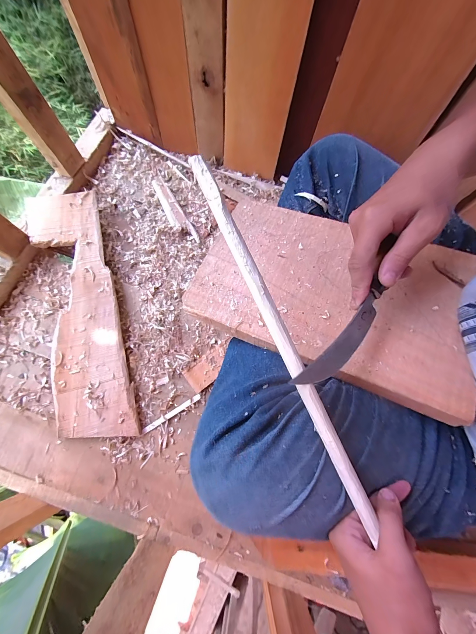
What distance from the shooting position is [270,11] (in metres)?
0.341

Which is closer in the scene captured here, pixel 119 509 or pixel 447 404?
pixel 447 404

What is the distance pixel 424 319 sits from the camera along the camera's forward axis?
0.286 metres

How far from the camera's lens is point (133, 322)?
1.594 ft

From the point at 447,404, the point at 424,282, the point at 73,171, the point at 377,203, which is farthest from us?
the point at 73,171

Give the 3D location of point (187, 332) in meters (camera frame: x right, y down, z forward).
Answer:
(-0.094, 0.029, 0.487)

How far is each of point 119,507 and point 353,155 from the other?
621 millimetres

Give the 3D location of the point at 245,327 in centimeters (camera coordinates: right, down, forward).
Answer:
(0.9, 1.2, 30.1)

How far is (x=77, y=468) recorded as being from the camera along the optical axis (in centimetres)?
41.5

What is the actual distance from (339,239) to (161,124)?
19.19 inches

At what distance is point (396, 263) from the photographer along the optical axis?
0.220 metres

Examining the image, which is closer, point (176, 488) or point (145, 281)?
point (176, 488)

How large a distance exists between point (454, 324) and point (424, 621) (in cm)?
24.9

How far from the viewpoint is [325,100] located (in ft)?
1.424

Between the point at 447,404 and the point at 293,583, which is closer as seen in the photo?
the point at 447,404

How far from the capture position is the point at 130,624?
0.258m

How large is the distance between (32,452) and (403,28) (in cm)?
78.7

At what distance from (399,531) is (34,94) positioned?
725mm

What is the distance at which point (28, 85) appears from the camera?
40.7cm

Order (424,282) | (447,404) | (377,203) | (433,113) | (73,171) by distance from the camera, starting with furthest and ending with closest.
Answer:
1. (73,171)
2. (433,113)
3. (424,282)
4. (447,404)
5. (377,203)

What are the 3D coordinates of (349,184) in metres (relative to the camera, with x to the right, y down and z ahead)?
(0.154, -0.183, 0.359)

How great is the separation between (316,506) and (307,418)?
75 millimetres

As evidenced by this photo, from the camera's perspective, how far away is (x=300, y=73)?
0.403 m
